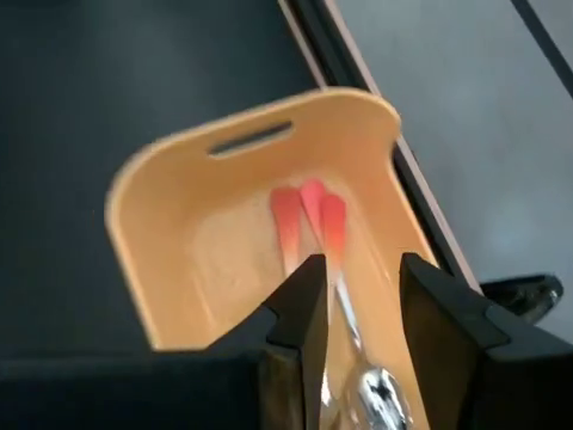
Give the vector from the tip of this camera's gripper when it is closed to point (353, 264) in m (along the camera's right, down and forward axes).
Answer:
(0.022, 0.014, 0.137)

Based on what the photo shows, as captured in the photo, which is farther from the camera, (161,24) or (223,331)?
(161,24)

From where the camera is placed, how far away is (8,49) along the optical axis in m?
0.27

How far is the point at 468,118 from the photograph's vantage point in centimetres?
124.5

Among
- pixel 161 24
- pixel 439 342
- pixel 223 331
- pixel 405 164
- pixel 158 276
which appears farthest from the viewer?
pixel 161 24

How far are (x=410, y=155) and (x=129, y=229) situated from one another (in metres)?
0.18

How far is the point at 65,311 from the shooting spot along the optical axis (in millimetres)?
232

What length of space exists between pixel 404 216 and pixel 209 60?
0.18 metres

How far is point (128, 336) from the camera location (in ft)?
0.76

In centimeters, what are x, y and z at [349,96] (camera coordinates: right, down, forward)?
(3.2, -6.0, 19.2)

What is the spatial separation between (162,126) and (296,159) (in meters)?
0.10

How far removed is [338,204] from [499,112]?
1.28 m

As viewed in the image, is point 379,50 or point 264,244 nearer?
point 264,244

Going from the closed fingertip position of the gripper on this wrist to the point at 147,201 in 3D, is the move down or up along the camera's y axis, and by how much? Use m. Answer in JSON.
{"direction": "up", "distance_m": 0.024}

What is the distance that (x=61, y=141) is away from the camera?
0.26m

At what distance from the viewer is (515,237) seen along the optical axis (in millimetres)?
1155

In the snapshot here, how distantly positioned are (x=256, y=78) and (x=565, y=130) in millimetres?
1421

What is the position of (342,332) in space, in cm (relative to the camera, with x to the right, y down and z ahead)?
(3.4, 7.1, 23.5)

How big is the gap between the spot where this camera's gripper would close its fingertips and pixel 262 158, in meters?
0.12

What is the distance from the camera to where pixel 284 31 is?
0.956 feet

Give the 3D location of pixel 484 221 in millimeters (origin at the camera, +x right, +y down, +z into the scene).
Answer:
(616, 20, 1158)

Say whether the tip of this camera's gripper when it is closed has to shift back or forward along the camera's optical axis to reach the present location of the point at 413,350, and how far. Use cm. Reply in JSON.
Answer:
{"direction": "back", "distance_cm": 1.8}

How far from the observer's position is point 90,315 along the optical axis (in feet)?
0.76

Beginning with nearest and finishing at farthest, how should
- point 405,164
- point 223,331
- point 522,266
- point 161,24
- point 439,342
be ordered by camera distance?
1. point 439,342
2. point 223,331
3. point 405,164
4. point 161,24
5. point 522,266

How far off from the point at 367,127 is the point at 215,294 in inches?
5.13

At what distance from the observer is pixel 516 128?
49.32 inches

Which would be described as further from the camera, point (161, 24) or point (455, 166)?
point (455, 166)
